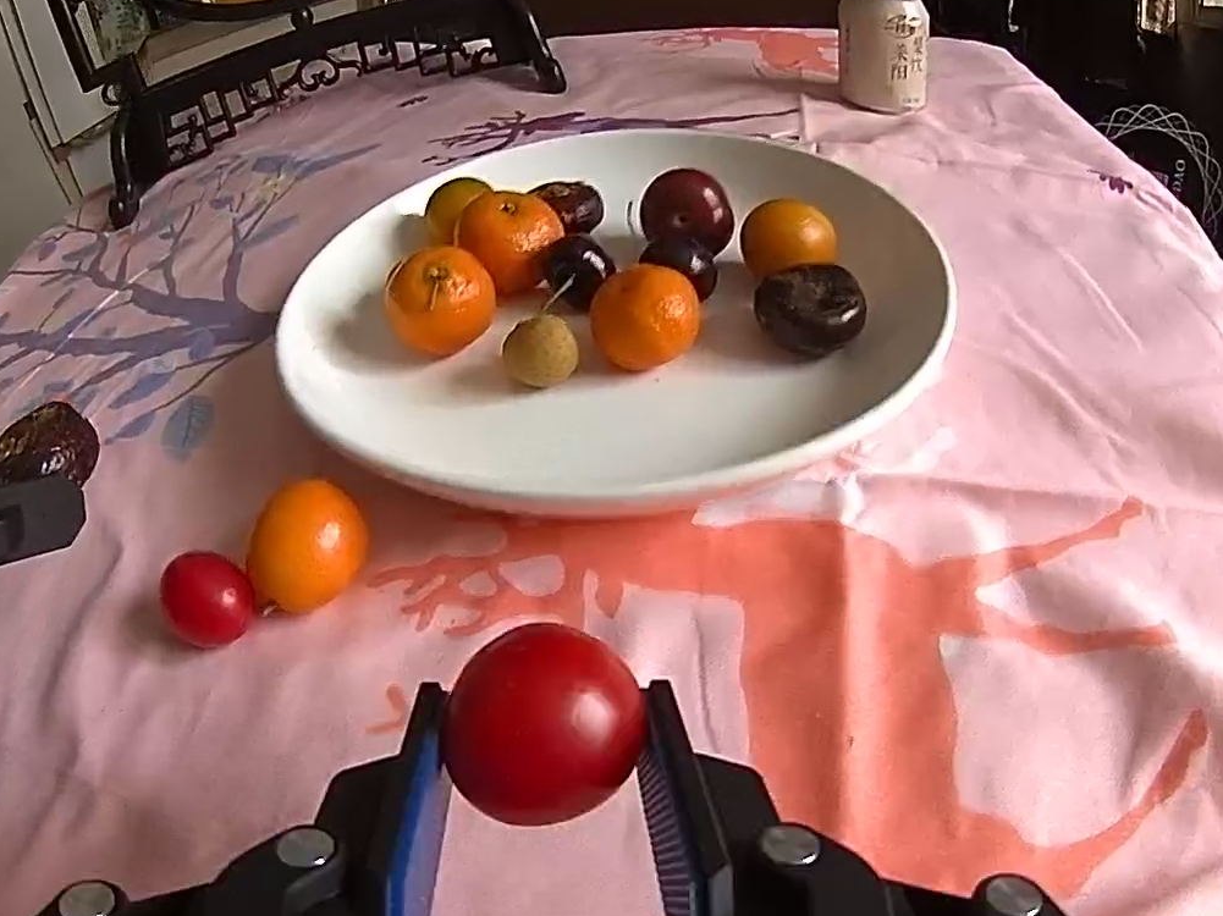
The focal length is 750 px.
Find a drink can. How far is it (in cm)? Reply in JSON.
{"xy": [882, 18], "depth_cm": 37.8}
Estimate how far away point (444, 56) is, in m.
0.557
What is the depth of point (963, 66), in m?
0.487
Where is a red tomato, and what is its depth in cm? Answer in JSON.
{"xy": [544, 712], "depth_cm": 10.3}
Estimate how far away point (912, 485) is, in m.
0.210
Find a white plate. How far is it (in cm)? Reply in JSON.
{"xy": [733, 415], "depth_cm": 23.7}
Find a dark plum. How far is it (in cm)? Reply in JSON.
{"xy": [808, 310], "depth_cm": 23.7}
